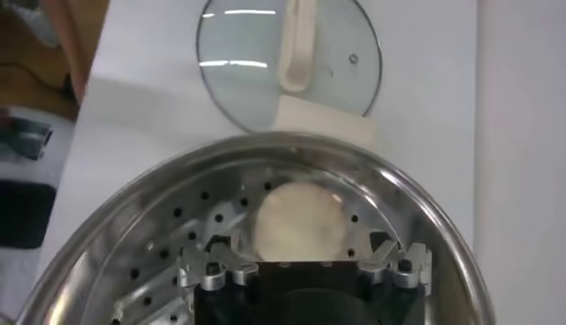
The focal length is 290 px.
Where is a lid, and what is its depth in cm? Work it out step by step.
Location: (240, 25)
Opposite edges: (200, 65), (381, 65)
Span in pixels = 381 - 200 = 181 px
Physical span: about 28.0 cm
Distance = focal length * physical span / span in pixels = 290 * 28.0 / 181 = 44.9 cm
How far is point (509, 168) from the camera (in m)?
0.448
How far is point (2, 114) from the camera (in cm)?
82.2
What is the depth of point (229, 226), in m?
0.245
